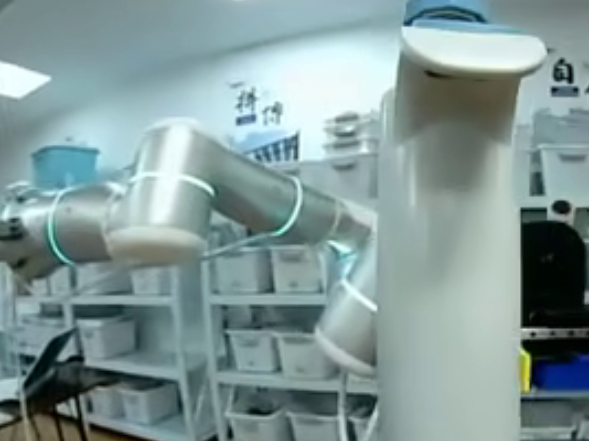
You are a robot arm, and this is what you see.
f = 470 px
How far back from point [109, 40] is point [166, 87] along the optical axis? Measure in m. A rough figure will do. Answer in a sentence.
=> Point [166, 87] sits 0.5 meters further back.
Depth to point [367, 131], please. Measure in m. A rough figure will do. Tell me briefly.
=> Approximately 2.1 meters.
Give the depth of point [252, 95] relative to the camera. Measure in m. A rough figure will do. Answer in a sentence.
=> Its depth is about 3.1 meters.
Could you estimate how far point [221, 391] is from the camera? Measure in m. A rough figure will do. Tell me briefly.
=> Around 2.7 meters.
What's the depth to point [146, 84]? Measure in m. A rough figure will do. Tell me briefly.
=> Roughly 3.7 meters.
